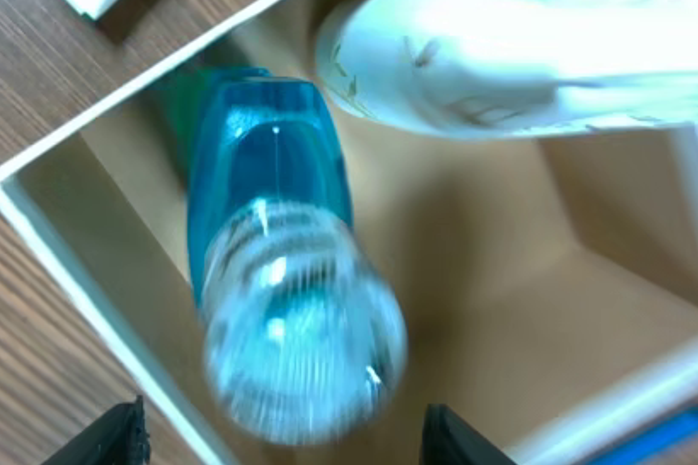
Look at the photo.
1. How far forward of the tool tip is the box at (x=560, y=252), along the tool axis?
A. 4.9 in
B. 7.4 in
B
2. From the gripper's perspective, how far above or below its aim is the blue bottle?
0.8 in up
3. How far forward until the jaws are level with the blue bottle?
0.3 in
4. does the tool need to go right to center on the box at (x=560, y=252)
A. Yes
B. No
A
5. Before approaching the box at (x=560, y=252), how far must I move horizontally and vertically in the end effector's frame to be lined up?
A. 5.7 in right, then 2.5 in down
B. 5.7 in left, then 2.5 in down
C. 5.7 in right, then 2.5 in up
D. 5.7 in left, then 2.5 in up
A
